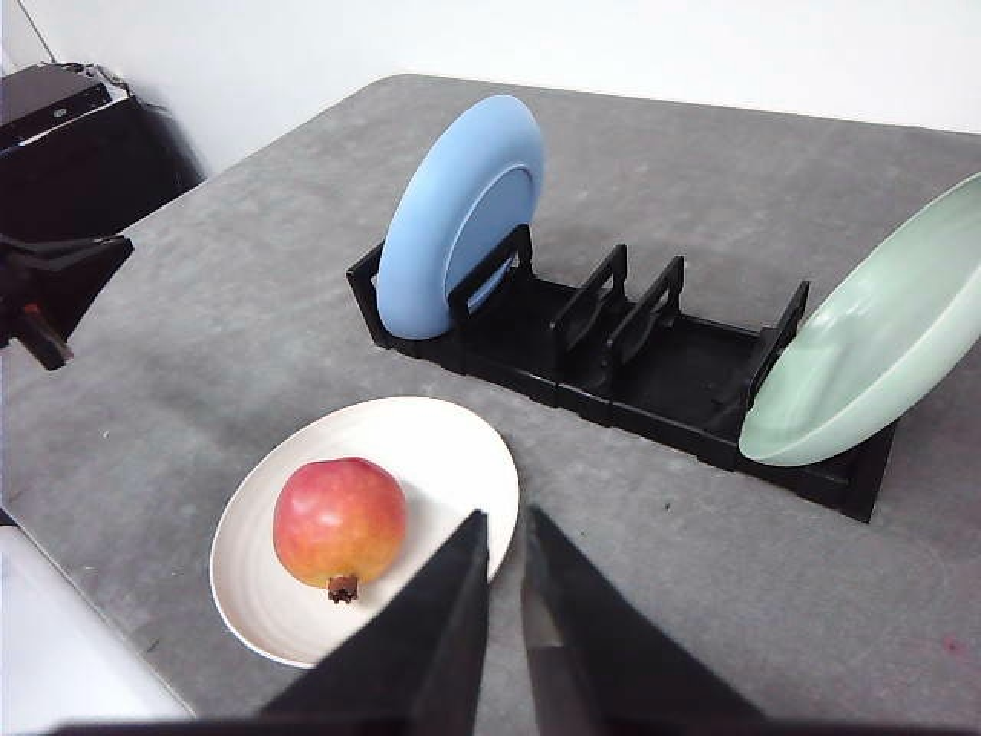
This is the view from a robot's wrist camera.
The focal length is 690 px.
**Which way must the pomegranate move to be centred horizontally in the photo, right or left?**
right

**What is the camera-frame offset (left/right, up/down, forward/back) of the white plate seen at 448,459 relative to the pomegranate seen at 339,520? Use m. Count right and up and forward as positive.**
0.055, 0.023, 0.086

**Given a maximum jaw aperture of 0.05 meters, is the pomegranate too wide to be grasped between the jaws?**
yes

